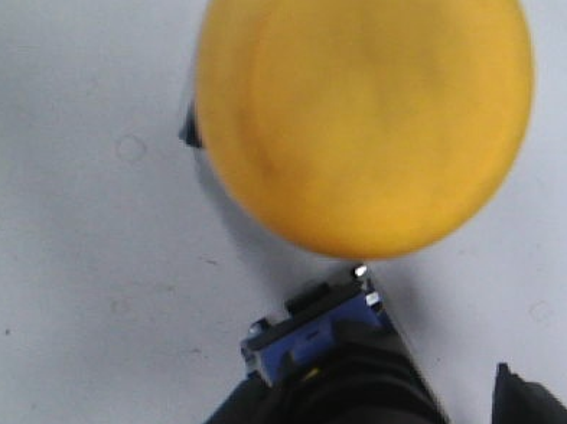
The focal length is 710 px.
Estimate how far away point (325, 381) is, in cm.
12.5
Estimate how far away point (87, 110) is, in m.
0.135
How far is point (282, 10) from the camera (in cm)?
6.9
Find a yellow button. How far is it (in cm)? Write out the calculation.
Position in the image: (365, 78)
Endpoints: (196, 106), (530, 106)
Size in the image = 530 − 196 = 334 px
Real size ≈ 3.7 cm
Depth = focal length × real size / size in the image = 710 × 3.7 / 334 = 7.9 cm
